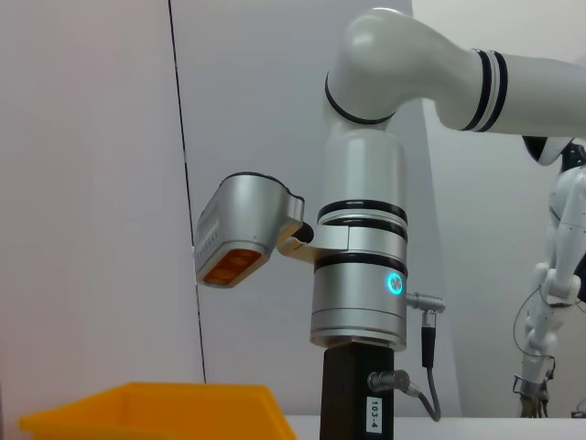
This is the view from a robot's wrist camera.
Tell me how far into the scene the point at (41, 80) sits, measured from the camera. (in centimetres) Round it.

64

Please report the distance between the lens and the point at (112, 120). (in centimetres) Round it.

76

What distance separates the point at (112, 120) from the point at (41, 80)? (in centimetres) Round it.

13

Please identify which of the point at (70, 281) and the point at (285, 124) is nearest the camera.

point at (70, 281)

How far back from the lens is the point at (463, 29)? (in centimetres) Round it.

237

